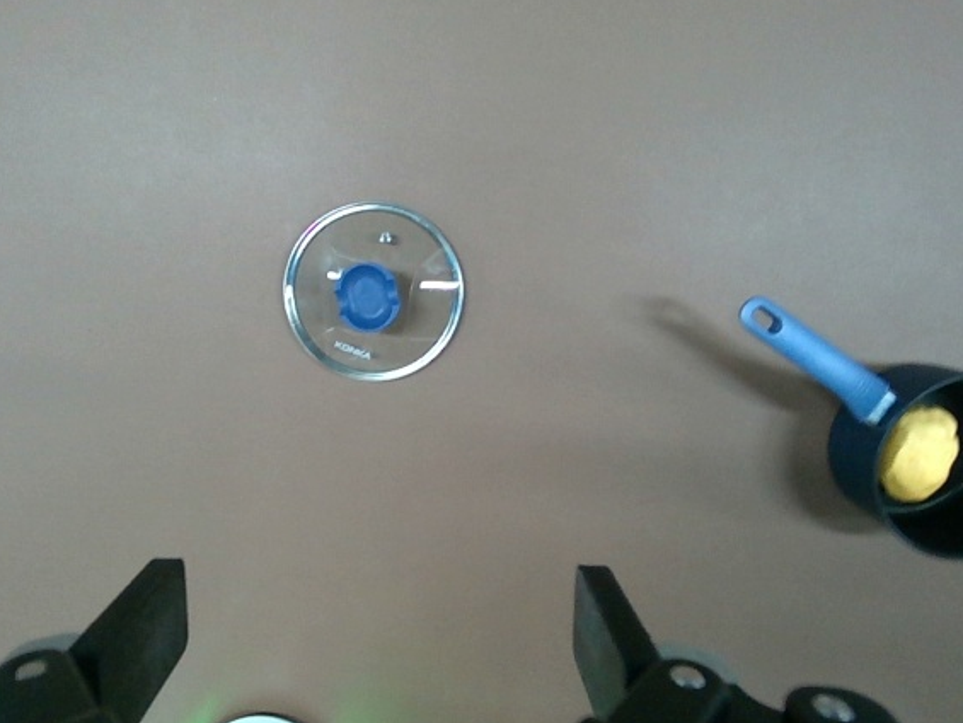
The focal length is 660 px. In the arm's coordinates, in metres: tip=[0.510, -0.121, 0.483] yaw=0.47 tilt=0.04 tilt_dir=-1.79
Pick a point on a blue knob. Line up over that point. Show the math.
Blue knob: pixel (367, 290)
Going straight down, the gripper lands at: (426, 356)
Offset right in the image ≈ -0.050 m
Offset up in the image ≈ 0.067 m
Image right, in the arm's axes = (cos(yaw), sin(yaw)) = (cos(0.47), sin(0.47)) = (0.892, 0.453)
Image up, in the arm's axes = (-sin(yaw), cos(yaw)) = (-0.453, 0.892)
Move = offset right * image right + offset up * image up = -0.050 * (0.892, 0.453) + 0.067 * (-0.453, 0.892) = (-0.075, 0.037) m
Target = tip + move = (0.510, -0.121) + (-0.075, 0.037) = (0.435, -0.084) m
Distance to move = sqrt((-0.075)^2 + 0.037^2) = 0.084 m
Lined up to begin with (within 0.02 m)? 0.084 >= 0.02, so no
